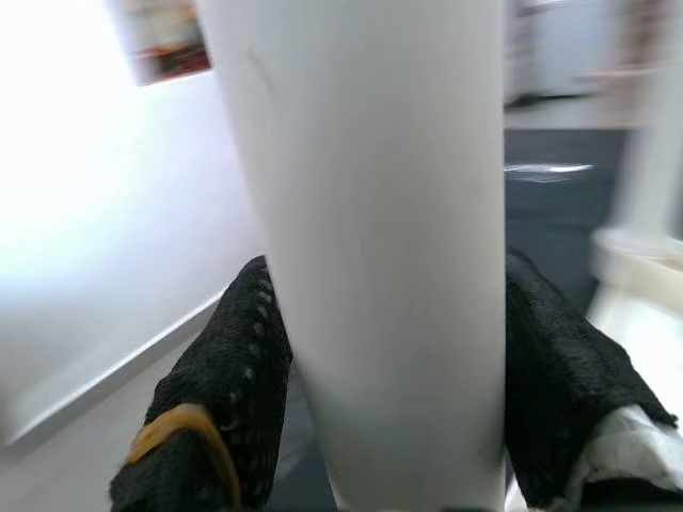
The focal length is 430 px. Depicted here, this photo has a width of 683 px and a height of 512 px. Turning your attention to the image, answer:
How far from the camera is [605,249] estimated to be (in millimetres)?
371

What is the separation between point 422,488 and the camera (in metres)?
0.07

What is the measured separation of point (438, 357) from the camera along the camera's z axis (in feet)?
0.19

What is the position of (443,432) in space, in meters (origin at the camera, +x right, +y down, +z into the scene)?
(0.015, 0.027, 0.063)

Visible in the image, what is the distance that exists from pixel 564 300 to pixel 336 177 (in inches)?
1.66

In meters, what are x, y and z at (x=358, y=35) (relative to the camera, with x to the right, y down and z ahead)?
(0.002, -0.026, 0.052)

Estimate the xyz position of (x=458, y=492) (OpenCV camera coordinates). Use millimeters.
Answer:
(18, 39, 68)

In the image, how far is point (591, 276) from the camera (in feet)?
1.26

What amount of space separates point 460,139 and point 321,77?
0.02 metres

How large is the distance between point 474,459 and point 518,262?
3.2 centimetres

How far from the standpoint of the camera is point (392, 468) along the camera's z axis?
0.07 m

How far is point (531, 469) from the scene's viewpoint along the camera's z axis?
2.56 inches

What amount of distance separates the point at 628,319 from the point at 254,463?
0.35 metres

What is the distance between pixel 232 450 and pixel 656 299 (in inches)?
14.61

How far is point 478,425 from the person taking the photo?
64mm

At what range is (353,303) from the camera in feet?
0.18

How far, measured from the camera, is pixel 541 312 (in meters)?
0.07
